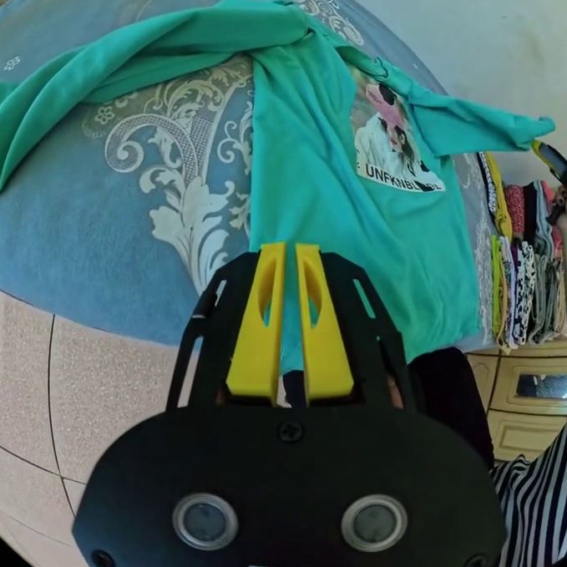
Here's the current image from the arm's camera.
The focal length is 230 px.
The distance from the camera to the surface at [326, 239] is 24.6cm.
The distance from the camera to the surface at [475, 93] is 59.4cm.
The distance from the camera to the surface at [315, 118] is 24.8cm.
